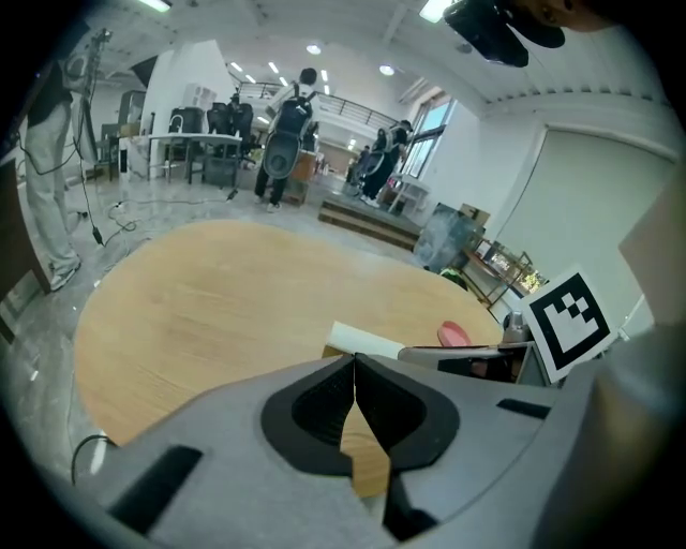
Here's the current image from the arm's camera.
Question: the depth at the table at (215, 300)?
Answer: 18.6 cm.

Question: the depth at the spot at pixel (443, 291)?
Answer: 46.5 cm.

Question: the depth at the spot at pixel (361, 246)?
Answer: 177.9 cm.

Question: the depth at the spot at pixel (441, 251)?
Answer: 177.5 cm.

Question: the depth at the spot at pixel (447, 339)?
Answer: 28.0 cm.

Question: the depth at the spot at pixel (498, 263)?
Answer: 157.4 cm.

